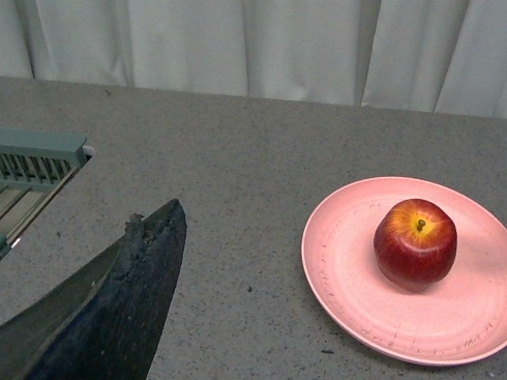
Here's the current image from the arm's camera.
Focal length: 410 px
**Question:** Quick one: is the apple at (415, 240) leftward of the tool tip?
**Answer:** No

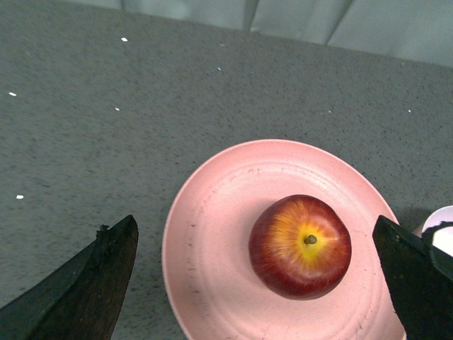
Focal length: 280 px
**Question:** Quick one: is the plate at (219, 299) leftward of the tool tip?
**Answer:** Yes

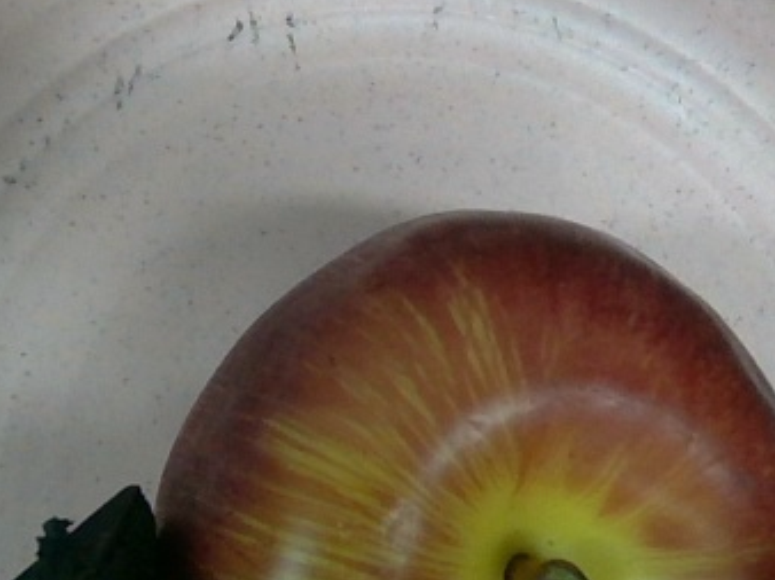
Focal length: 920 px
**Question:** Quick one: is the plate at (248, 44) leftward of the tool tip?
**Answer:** Yes

